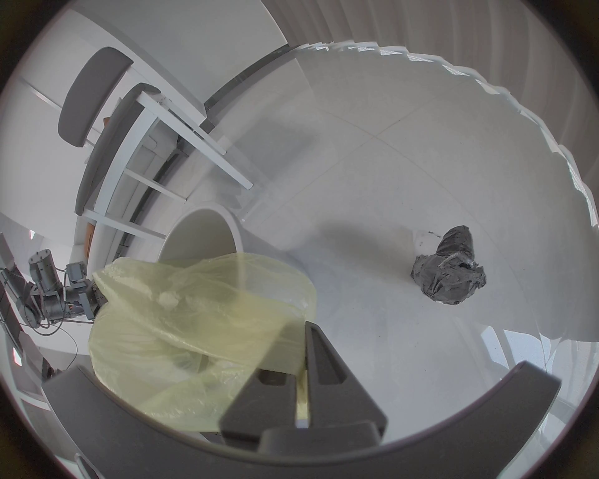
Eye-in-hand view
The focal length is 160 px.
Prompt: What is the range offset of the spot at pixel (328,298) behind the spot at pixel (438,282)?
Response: 17.0 centimeters.

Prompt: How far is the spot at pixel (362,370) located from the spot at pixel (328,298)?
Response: 16.6 centimeters.

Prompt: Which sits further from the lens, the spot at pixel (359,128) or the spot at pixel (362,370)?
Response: The spot at pixel (359,128).

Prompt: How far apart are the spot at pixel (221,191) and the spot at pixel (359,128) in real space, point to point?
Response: 55.4 centimeters.

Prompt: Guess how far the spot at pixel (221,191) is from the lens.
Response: 60.6 centimeters.

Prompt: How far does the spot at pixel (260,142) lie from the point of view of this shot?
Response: 60.3 centimeters.

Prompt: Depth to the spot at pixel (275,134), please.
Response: 57.7 centimeters.

